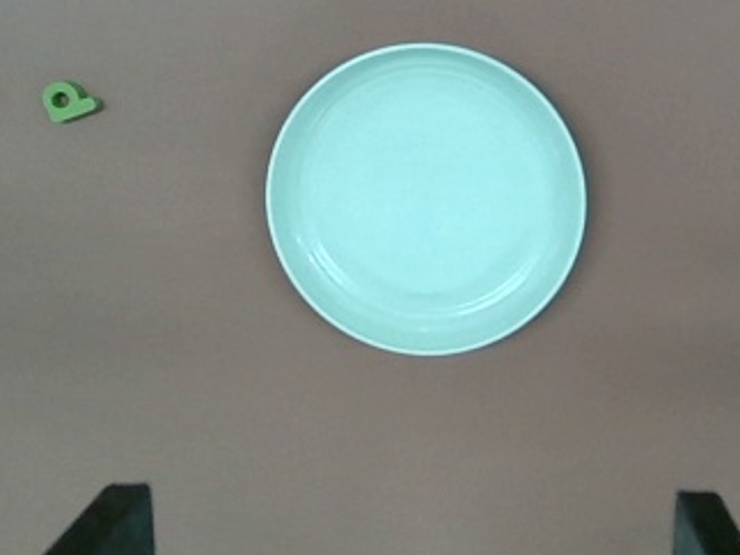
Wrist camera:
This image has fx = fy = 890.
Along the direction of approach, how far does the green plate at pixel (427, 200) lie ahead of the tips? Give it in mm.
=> 412 millimeters
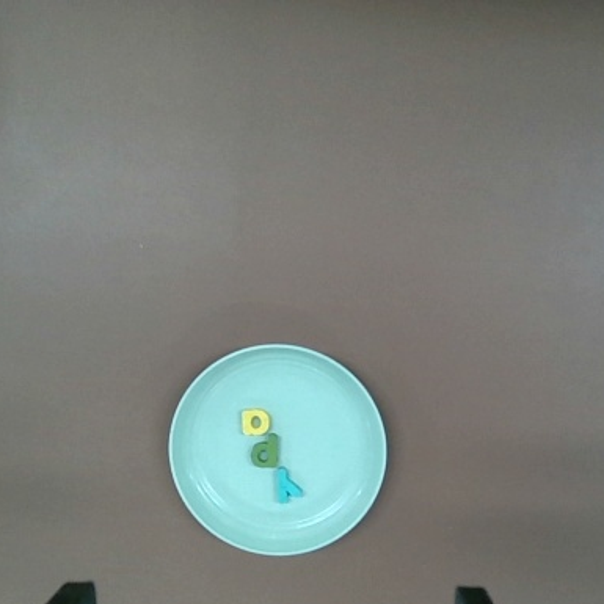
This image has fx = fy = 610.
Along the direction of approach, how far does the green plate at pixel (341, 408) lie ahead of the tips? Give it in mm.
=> 401 millimeters
